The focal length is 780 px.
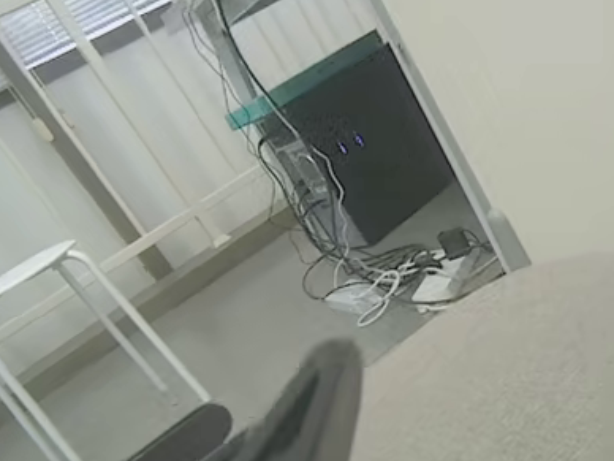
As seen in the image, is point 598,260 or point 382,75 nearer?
point 598,260

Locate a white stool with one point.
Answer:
(18,276)

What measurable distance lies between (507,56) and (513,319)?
53.7cm

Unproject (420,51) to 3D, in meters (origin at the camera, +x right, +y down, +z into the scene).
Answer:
(0.151, -0.243, 1.068)

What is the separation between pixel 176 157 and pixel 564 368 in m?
2.919

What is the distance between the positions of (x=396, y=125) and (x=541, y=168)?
111.9 cm

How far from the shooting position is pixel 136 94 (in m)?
3.193

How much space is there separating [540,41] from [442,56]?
0.180 m

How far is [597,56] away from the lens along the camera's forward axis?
0.810 metres

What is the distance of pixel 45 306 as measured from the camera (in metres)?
2.930

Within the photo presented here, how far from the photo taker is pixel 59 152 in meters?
3.180

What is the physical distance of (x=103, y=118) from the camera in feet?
10.476

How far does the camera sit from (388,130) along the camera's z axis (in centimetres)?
210.1

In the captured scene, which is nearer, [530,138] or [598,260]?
[598,260]

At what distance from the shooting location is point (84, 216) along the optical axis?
10.499 ft

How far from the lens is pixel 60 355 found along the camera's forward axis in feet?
9.544

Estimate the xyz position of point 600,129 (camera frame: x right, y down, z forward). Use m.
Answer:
(0.334, -0.122, 0.866)
